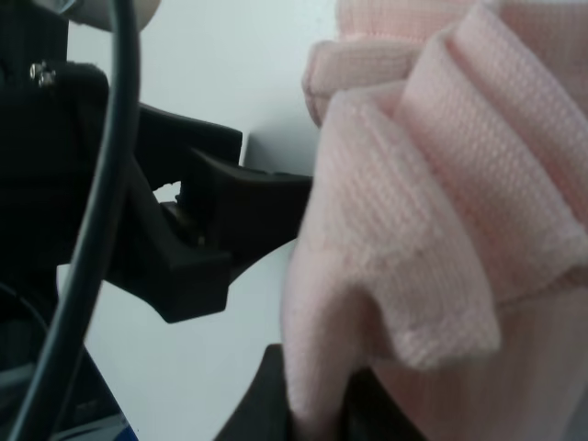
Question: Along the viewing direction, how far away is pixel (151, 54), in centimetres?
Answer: 33.7 centimetres

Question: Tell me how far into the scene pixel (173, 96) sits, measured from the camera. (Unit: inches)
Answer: 12.7 inches

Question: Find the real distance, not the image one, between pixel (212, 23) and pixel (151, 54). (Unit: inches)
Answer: 2.8 inches

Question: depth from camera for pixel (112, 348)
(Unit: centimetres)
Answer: 45.7 centimetres

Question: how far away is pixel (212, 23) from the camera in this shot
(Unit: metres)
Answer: 0.282 metres

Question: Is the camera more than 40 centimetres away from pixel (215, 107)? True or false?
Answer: False

